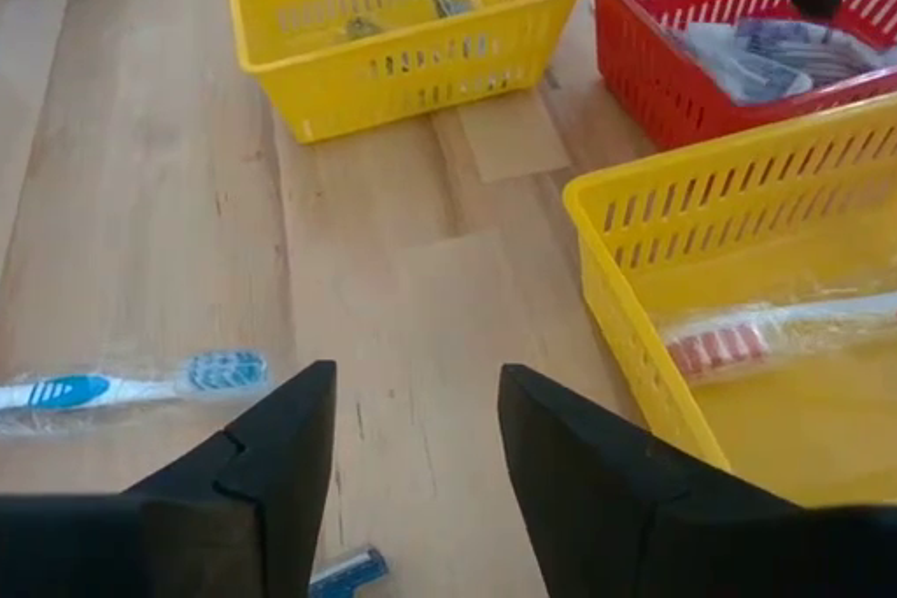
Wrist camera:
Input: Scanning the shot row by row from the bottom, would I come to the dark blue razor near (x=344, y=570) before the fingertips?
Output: yes
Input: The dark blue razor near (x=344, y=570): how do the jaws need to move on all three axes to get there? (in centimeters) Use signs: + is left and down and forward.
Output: (+2.0, +8.6, +3.5)
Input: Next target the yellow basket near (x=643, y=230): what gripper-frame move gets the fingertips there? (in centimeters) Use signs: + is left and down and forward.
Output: (-8.4, -0.4, +9.8)
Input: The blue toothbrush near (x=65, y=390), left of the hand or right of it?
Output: left
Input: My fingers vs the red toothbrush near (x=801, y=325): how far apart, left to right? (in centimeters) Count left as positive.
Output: -12.4
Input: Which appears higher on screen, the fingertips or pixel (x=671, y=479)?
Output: the fingertips
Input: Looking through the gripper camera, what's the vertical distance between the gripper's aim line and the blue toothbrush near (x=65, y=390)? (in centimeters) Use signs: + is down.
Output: +6.0
